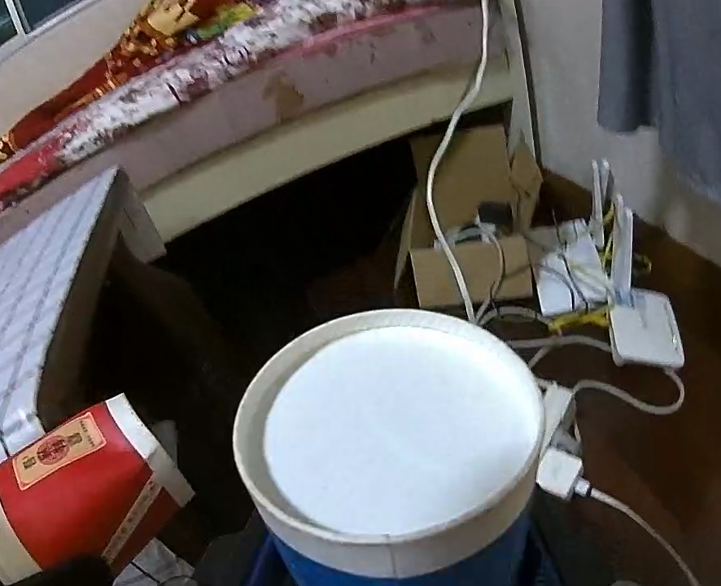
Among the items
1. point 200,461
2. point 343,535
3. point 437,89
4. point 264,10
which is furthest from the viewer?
point 437,89

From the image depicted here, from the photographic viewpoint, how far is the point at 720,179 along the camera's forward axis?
1.277 feet

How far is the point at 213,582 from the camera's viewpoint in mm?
74

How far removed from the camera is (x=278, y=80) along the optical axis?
74.1 centimetres

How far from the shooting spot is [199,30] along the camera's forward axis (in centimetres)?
131.5

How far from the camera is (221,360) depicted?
31.50 inches

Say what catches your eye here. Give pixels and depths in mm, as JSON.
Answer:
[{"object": "blue paper cup", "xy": [395, 537], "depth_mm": 60}, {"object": "cardboard box", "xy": [467, 229], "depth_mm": 934}, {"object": "bed", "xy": [249, 48], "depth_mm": 719}, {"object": "red cup", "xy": [77, 488], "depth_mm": 145}]

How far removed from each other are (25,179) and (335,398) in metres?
0.81

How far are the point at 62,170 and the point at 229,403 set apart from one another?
1.500 feet

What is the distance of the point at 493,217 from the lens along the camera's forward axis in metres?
0.95

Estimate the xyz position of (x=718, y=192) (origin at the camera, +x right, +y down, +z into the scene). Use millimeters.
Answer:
(348, -114, 397)

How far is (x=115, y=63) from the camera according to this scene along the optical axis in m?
1.44

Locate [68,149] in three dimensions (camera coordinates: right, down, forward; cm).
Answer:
(-45.2, -23.7, 66.3)

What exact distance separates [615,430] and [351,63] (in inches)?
27.02

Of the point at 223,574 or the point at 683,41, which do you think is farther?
the point at 683,41

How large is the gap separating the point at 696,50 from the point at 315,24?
23.09 inches

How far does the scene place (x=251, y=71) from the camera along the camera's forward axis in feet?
2.38

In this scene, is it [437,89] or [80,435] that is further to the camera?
[437,89]
